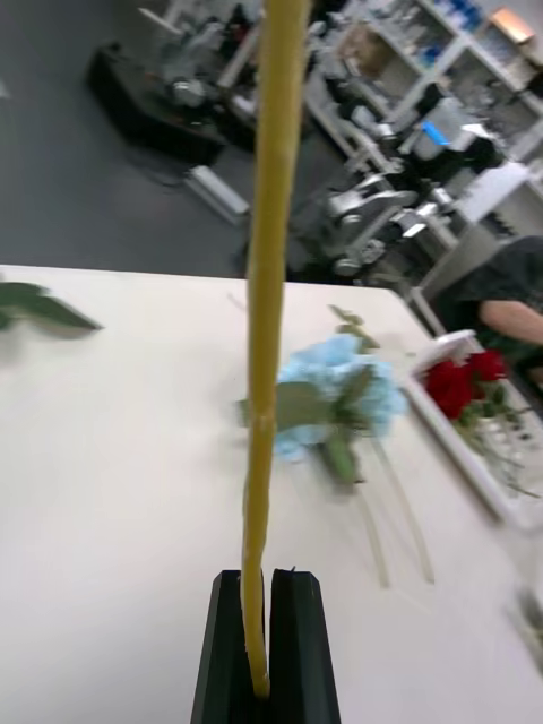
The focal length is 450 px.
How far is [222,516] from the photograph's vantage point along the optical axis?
0.411 m

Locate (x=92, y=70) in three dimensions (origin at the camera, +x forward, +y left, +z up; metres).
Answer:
(2.521, 1.016, 1.679)

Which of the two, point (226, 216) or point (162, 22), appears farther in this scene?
point (162, 22)

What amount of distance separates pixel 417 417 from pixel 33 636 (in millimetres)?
695

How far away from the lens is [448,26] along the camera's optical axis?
496.9cm

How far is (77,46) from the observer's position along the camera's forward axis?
2.847 m

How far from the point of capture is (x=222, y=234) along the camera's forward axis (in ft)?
8.263

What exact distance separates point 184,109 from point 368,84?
3830mm

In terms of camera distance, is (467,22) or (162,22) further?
(467,22)

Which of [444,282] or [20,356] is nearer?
[20,356]

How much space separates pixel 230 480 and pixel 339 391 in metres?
0.166

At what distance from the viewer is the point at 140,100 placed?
7.885 ft

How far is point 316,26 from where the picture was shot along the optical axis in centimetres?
327.2

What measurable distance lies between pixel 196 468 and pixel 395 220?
1.975 m

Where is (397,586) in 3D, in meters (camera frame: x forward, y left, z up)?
(0.506, -0.148, -0.258)

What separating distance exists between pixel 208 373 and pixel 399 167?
83.21 inches

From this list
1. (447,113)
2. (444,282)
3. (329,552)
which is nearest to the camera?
(329,552)

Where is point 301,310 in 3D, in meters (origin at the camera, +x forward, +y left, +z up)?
(0.779, -0.057, 0.091)

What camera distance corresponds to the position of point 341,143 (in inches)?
215.29

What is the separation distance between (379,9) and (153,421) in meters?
6.632

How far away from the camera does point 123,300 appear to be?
19.88 inches

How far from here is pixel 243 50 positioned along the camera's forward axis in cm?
381.9

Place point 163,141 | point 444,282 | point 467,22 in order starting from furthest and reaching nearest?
point 467,22, point 163,141, point 444,282
